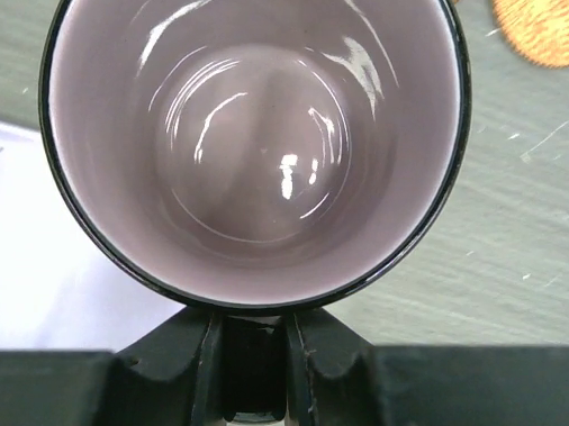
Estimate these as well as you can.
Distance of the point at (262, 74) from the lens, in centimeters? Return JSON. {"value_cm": 13.3}
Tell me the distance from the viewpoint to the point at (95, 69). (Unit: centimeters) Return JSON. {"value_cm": 9.6}
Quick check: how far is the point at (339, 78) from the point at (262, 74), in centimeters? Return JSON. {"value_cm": 2.3}
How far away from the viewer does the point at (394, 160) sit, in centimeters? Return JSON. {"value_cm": 11.6}
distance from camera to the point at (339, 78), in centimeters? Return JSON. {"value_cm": 13.0}
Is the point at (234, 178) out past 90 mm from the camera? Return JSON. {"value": true}
